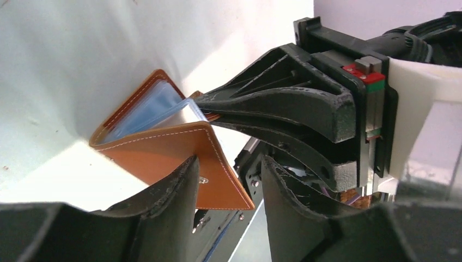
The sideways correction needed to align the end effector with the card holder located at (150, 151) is 2.1 inches left.
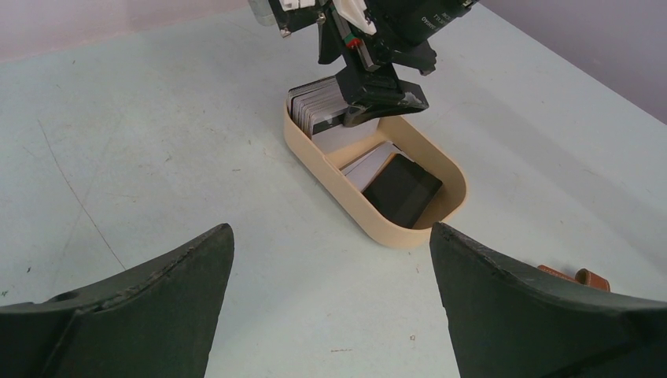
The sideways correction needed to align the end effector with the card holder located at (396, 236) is 2.0 inches right.
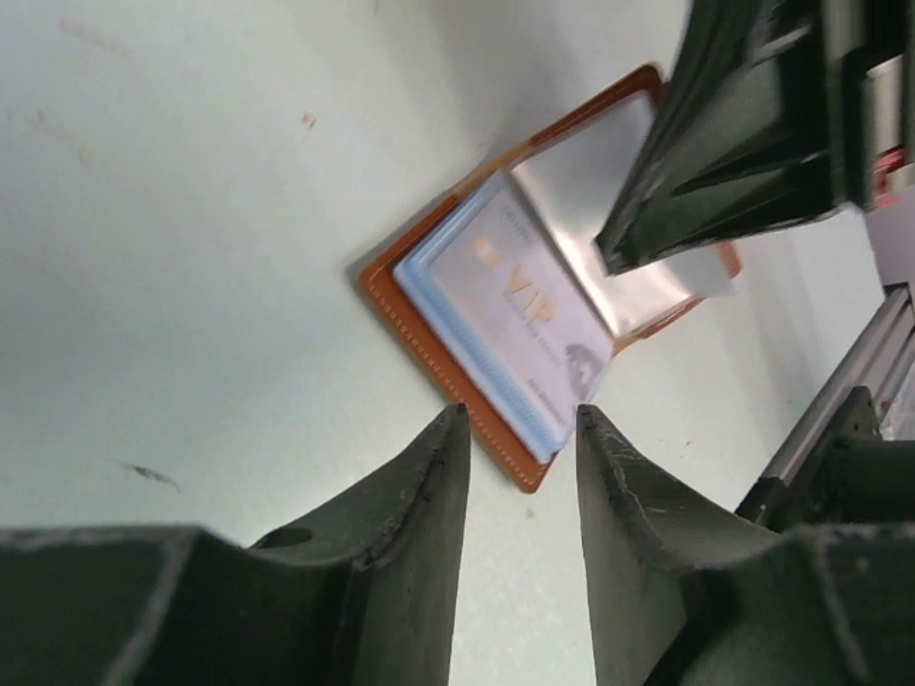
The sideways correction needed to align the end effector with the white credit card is 0.4 inches left.
